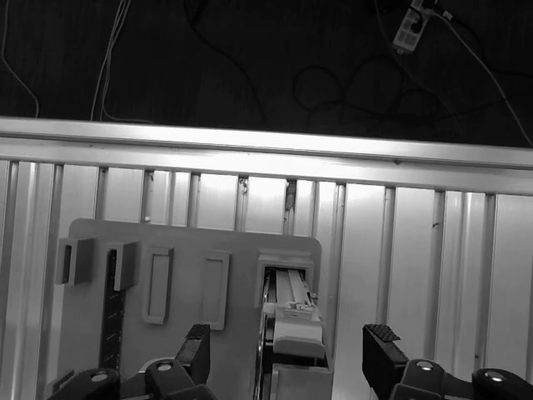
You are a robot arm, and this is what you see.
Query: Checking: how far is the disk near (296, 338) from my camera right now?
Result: 10.6 cm.
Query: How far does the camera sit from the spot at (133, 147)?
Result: 27.9 cm.
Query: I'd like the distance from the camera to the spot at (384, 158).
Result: 26.8 cm.
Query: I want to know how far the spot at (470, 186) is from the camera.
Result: 26.3 cm.
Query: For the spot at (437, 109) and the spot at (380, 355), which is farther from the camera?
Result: The spot at (437, 109).
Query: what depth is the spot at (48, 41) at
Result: 117.7 cm.
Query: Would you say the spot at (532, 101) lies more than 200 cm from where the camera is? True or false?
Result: False.
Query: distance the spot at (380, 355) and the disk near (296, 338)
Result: 4.7 cm.
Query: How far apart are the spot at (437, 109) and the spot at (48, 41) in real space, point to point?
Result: 138.3 cm.
